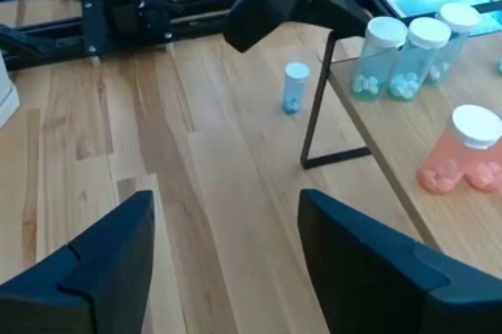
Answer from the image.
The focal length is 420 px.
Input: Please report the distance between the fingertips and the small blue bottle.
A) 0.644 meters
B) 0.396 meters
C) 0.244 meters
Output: B
